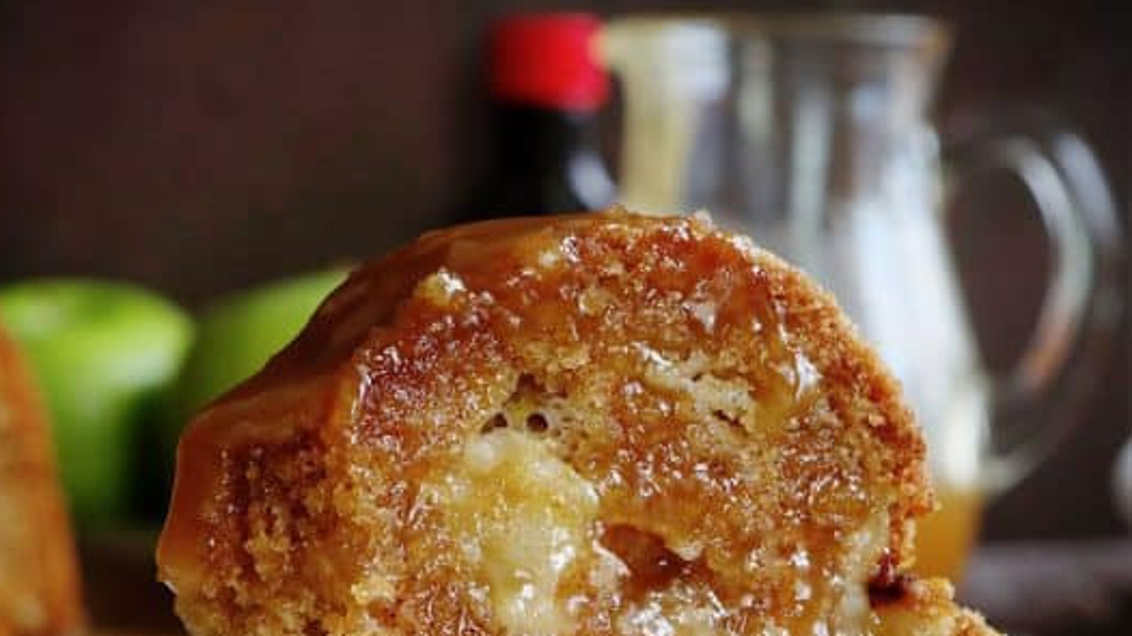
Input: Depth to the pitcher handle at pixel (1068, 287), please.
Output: 39.4 inches
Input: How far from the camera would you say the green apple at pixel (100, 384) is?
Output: 40.2 inches
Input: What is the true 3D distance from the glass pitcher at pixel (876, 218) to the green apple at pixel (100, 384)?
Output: 9.2 inches
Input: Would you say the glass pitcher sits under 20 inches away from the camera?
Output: no
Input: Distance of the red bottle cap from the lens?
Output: 41.7 inches
